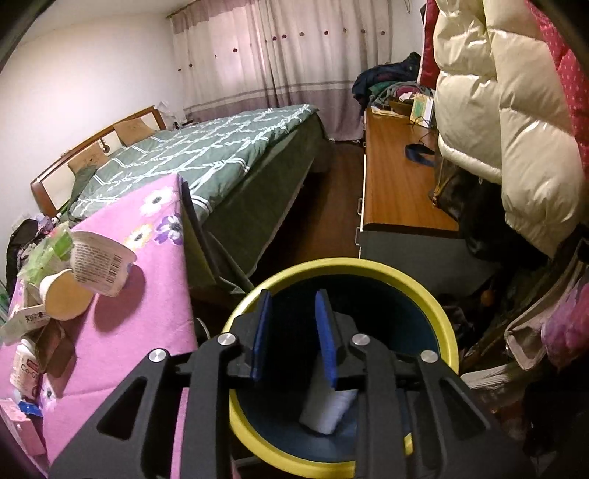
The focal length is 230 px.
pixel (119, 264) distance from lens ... 7.3 inches
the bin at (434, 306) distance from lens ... 7.5 inches
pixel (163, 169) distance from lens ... 43.8 inches
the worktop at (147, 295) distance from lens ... 7.8 inches
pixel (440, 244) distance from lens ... 18.0 inches
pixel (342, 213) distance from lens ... 61.1 inches
